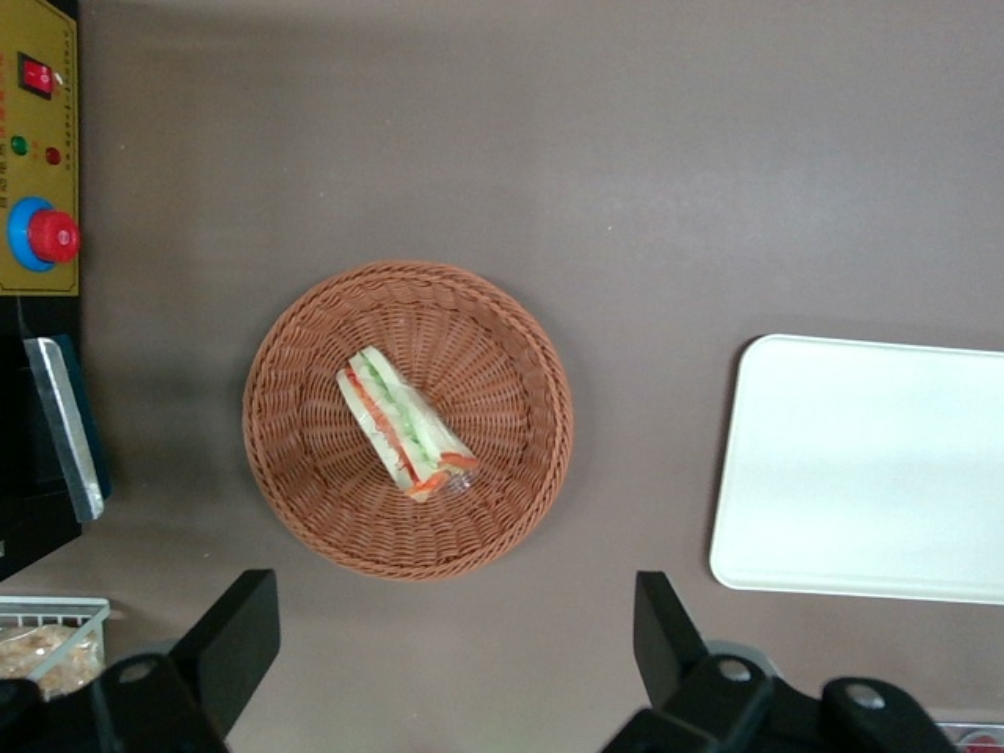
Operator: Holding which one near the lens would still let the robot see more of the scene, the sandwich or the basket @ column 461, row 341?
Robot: The sandwich
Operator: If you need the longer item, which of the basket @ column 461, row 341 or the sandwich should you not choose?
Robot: The sandwich
